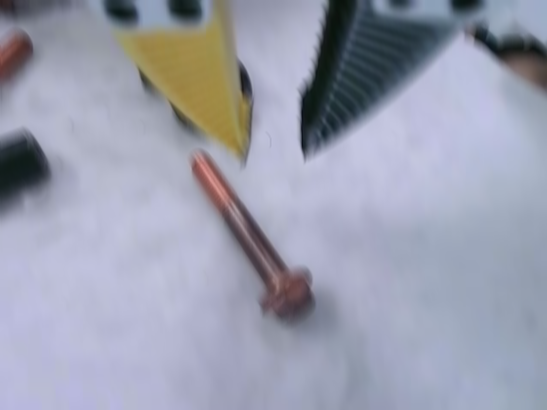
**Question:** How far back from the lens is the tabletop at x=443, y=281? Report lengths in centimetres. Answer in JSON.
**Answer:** {"answer_cm": 15.1}

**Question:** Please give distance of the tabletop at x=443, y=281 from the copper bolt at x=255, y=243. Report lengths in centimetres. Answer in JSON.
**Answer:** {"answer_cm": 7.5}

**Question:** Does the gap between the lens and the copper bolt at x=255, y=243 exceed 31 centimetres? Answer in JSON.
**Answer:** {"answer": false}

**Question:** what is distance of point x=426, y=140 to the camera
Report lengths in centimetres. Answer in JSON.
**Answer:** {"answer_cm": 17.9}

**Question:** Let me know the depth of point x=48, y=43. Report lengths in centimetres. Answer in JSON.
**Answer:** {"answer_cm": 19.5}

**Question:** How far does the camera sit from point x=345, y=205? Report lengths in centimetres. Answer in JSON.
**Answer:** {"answer_cm": 16.3}

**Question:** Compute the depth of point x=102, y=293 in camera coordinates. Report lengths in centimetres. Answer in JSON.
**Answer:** {"answer_cm": 14.3}

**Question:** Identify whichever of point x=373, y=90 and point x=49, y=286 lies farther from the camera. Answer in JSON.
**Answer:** {"answer": "point x=49, y=286"}

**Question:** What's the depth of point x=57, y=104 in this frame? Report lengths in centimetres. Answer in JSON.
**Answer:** {"answer_cm": 17.9}

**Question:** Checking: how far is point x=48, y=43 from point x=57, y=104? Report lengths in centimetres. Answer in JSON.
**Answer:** {"answer_cm": 4.1}

